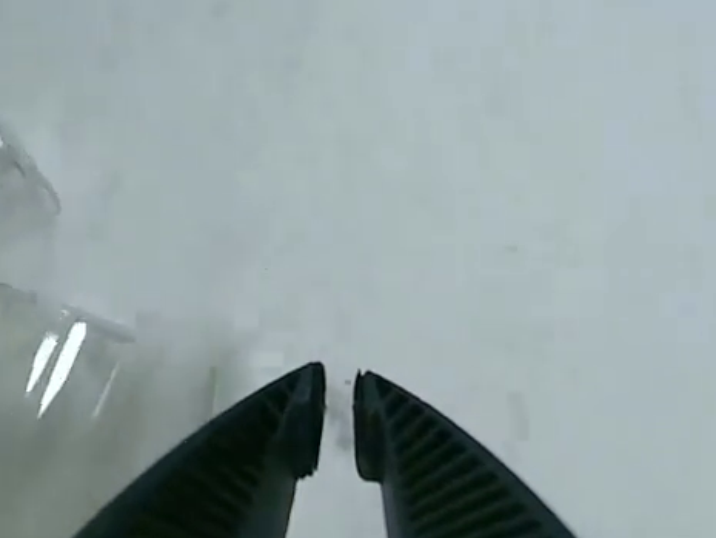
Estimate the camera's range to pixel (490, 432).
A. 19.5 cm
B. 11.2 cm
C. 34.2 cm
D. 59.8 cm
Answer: A
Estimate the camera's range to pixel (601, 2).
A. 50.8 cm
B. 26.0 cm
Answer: B
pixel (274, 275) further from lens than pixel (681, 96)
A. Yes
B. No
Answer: B
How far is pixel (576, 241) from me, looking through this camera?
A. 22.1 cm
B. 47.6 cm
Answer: A
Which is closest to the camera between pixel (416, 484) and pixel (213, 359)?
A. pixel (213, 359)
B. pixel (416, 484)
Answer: B
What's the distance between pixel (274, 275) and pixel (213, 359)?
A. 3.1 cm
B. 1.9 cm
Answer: A
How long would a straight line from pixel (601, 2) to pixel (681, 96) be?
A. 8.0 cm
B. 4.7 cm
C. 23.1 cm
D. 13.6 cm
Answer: B
